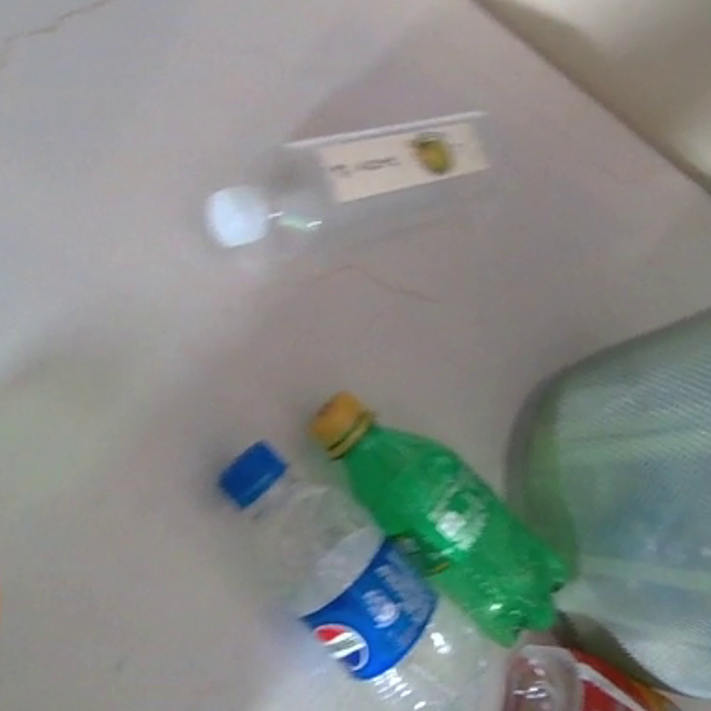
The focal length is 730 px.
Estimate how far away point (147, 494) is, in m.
0.344
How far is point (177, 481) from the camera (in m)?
0.353
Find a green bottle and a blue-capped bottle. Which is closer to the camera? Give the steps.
Green bottle: pixel (425, 497), depth ~ 35.8 cm
Blue-capped bottle: pixel (401, 641), depth ~ 32.5 cm
Depths: 32.5 < 35.8
Answer: blue-capped bottle
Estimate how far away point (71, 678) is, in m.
0.303
